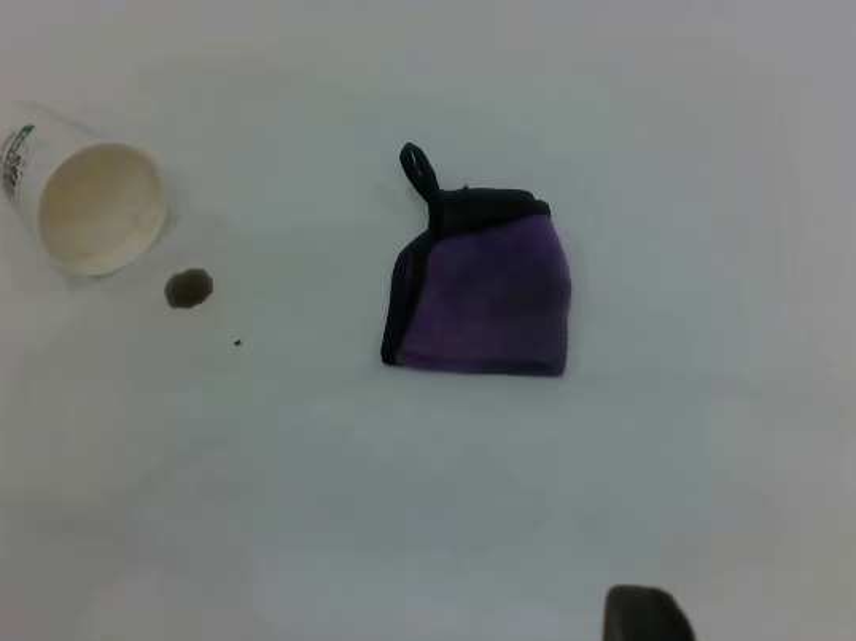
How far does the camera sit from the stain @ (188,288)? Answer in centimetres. 61.6 cm.
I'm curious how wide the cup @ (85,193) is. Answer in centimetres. 7.7 cm.
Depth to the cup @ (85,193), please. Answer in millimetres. 631 mm.
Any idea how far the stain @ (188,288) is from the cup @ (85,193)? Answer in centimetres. 9.5 cm.
